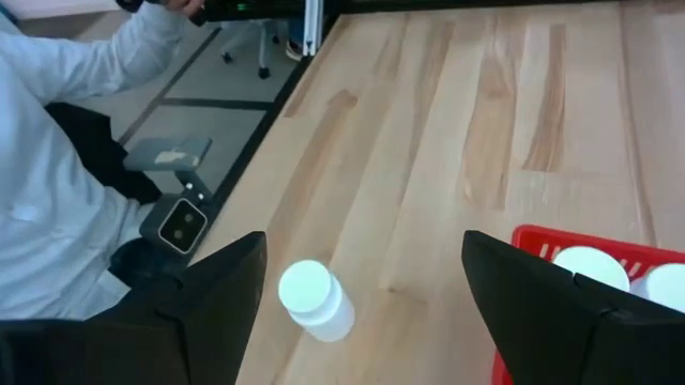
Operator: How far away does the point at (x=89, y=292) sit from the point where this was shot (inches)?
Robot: around 25.9 in
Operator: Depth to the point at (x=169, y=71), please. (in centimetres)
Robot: around 238.3 cm
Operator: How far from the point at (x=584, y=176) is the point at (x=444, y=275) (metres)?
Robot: around 0.152 m
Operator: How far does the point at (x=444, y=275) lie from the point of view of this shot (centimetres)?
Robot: around 27.7 cm
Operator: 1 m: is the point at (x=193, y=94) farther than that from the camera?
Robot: yes
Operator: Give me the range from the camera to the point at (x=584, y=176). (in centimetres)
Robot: around 29.8 cm
